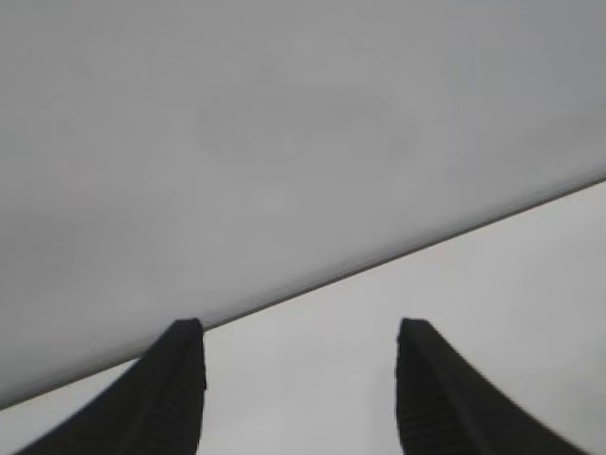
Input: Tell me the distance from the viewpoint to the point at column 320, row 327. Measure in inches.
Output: 13.3
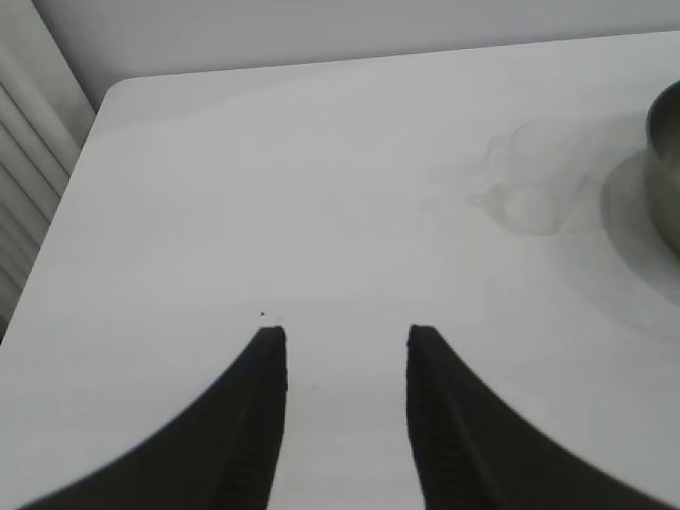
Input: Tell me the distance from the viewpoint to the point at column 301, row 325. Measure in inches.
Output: 17.1
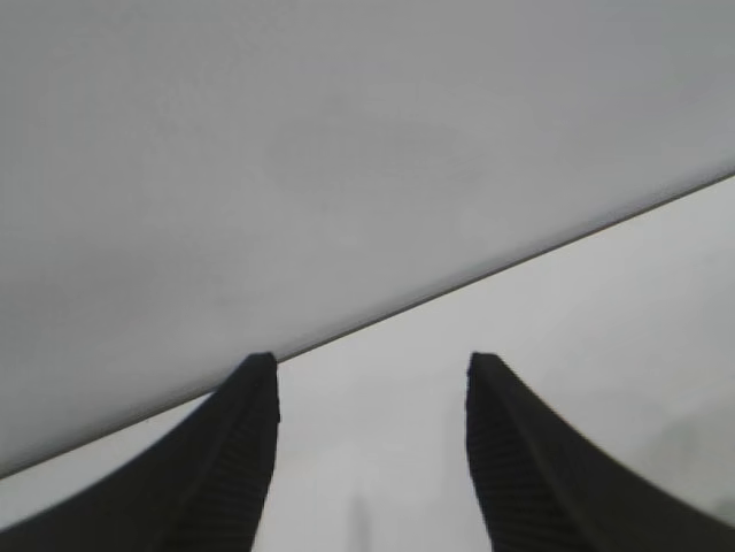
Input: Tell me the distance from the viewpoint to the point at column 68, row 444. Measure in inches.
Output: 11.9
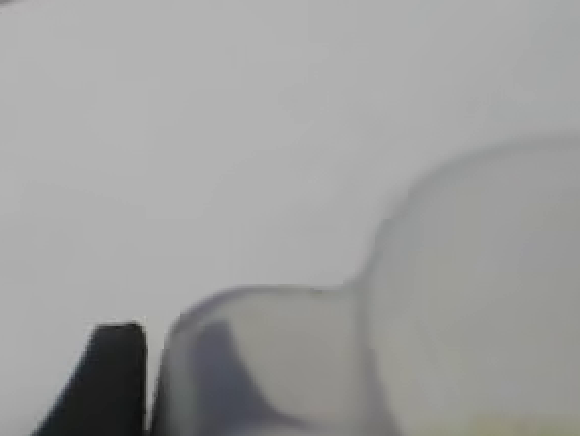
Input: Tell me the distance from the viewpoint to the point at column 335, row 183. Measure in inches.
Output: 10.9
